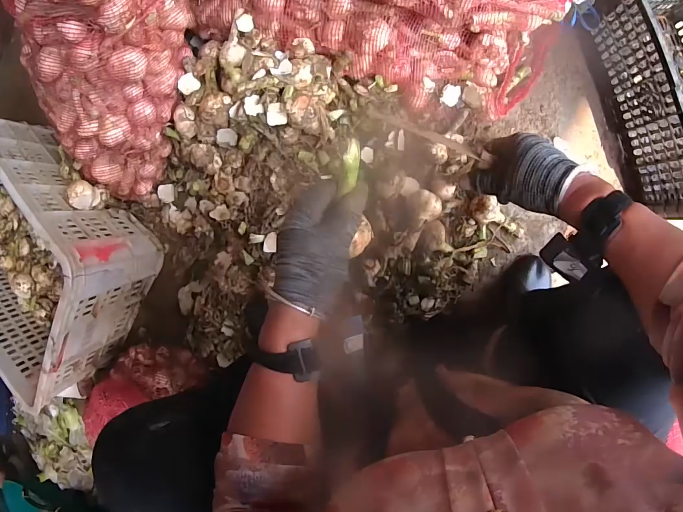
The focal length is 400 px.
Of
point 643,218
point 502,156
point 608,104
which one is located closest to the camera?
point 643,218

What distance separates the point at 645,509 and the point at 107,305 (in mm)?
755

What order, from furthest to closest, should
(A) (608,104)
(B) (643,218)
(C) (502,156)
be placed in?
(A) (608,104) → (C) (502,156) → (B) (643,218)

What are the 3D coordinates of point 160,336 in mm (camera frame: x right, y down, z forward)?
(-376, 167, 751)

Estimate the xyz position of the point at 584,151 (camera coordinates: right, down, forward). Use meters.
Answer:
(0.445, -0.193, 0.620)

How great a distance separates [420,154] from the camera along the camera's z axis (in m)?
0.64

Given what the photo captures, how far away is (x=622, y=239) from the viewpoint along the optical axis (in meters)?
0.28

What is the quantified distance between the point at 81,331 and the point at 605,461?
726 millimetres

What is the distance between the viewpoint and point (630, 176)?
1.978 feet

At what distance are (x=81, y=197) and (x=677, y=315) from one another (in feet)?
2.69

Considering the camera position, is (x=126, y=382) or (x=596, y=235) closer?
(x=596, y=235)

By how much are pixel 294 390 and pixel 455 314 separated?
1.333 ft

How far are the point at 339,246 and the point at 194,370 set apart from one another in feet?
1.70

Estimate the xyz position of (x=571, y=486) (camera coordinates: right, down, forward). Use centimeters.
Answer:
(12.6, 13.7, 17.3)

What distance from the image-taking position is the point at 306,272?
0.34 metres

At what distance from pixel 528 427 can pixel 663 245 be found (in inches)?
7.46

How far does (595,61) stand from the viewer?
58.2 cm

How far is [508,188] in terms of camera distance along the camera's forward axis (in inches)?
14.38

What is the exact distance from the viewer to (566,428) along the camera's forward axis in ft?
0.71

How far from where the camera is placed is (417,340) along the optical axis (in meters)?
0.65

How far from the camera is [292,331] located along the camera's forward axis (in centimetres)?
33.8

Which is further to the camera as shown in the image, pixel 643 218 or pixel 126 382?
pixel 126 382
